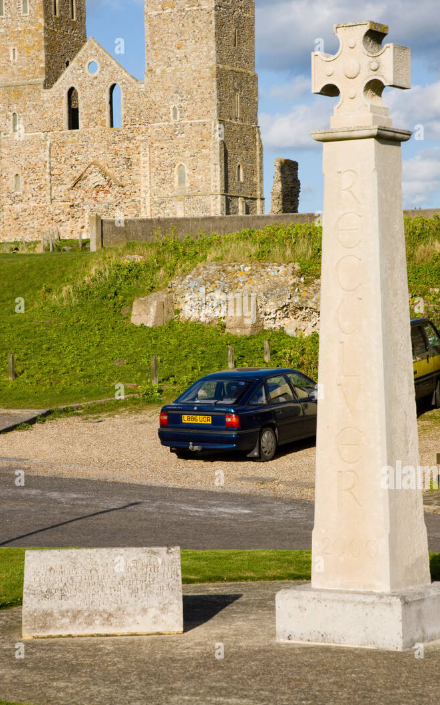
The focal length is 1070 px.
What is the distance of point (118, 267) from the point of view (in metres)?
36.7

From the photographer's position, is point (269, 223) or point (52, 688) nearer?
point (52, 688)

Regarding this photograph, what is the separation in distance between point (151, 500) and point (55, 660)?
843 centimetres

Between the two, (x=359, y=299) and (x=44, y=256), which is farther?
(x=44, y=256)

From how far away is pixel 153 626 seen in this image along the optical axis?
7.70 metres

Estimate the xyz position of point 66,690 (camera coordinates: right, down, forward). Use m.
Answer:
(-0.92, 2.02, 6.41)

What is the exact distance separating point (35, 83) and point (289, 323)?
49103 mm

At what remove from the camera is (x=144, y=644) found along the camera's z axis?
7437mm

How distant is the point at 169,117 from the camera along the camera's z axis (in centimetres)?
6692

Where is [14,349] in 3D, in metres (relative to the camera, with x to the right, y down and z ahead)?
(-5.97, -0.08, 31.02)

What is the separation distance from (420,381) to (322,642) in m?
15.5

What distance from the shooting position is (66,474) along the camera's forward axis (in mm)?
18064

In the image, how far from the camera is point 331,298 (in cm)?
745

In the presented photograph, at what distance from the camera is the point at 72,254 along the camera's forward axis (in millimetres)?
43042

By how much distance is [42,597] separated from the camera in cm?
764

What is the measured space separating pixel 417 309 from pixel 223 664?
20.9 meters

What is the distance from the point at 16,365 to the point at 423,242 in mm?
12132

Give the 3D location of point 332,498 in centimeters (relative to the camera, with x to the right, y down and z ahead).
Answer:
(78, 101, 737)

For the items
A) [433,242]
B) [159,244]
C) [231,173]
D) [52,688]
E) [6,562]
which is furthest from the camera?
[231,173]

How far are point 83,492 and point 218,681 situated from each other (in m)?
9.86

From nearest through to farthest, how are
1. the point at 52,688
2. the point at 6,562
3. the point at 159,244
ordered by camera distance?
the point at 52,688 < the point at 6,562 < the point at 159,244

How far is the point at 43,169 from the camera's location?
72.2m

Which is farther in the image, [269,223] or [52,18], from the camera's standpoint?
[52,18]
